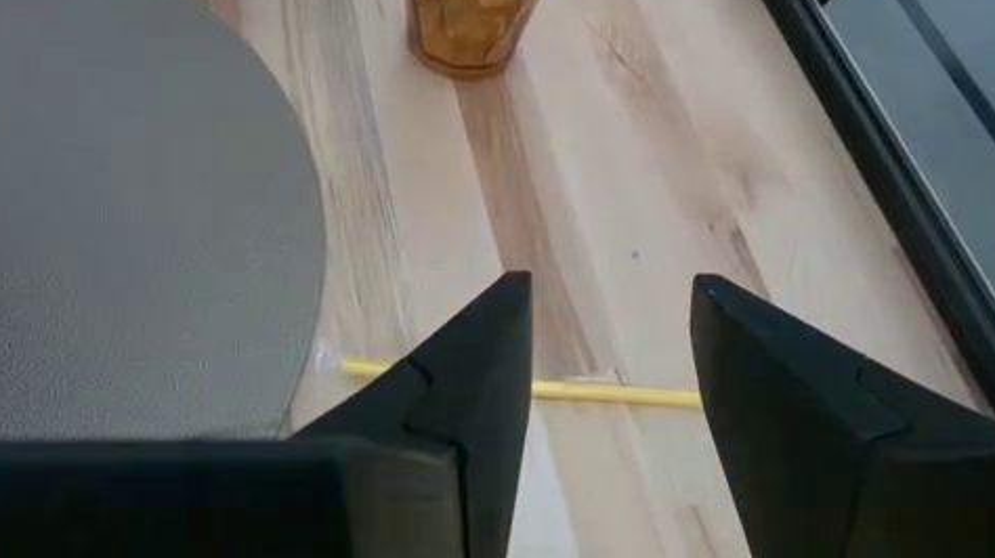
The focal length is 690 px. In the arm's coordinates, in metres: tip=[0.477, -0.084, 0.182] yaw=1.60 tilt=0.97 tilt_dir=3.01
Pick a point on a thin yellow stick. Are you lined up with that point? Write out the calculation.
Thin yellow stick: pixel (551, 389)
Where the gripper would land if lowered vertically: (460, 504)
Gap right in the picture ≈ 0.037 m
Gap up in the picture ≈ 0.049 m
Picture right, in the arm's axes = (cos(yaw), sin(yaw)) = (cos(1.60), sin(1.60)) = (-0.029, 1.000)
Picture up, in the arm's axes = (-sin(yaw), cos(yaw)) = (-1.000, -0.029)
Move = gap right × picture right + gap up × picture up = 0.037 × (-0.029, 1.000) + 0.049 × (-1.000, -0.029) = (-0.050, 0.036) m
Target = tip + move = (0.477, -0.084) + (-0.050, 0.036) = (0.427, -0.048) m
Length of the move = √((-0.050)² + 0.036²) = 0.062 m
Lined up (within 0.02 m)? 0.062 ≥ 0.02, so no
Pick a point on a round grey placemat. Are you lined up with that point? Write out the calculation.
Round grey placemat: pixel (97, 309)
Where the gripper would land if lowered vertically: (460, 504)
Gap right in the picture ≈ -0.156 m
Gap up in the picture ≈ 0.068 m
Picture right, in the arm's axes = (cos(yaw), sin(yaw)) = (cos(1.60), sin(1.60)) = (-0.029, 1.000)
Picture up, in the arm's axes = (-sin(yaw), cos(yaw)) = (-1.000, -0.029)
Move = gap right × picture right + gap up × picture up = -0.156 × (-0.029, 1.000) + 0.068 × (-1.000, -0.029) = (-0.063, -0.158) m
Target = tip + move = (0.477, -0.084) + (-0.063, -0.158) = (0.414, -0.242) m
Length of the move = √((-0.063)² + (-0.158)²) = 0.170 m
Lined up (within 0.02 m)? 0.170 ≥ 0.02, so no
